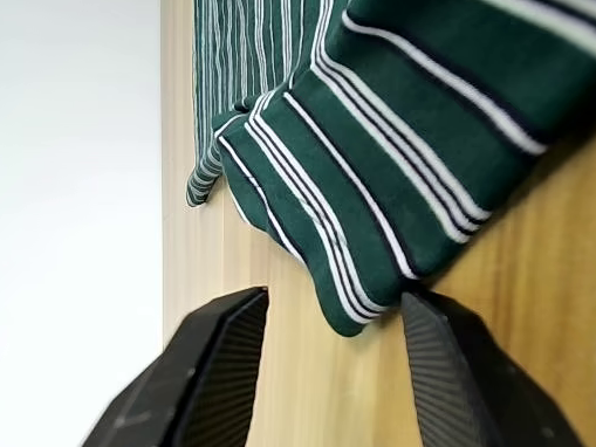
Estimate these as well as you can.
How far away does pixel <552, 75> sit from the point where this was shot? 2.5 in.
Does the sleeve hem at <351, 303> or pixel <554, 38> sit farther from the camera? The sleeve hem at <351, 303>.
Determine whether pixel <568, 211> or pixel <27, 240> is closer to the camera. Pixel <568, 211>.
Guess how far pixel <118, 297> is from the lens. 25.5 in.
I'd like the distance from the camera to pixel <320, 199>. 5.0 in.
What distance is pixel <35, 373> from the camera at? 22.1 in.
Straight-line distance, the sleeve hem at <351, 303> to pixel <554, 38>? 3.2 in.
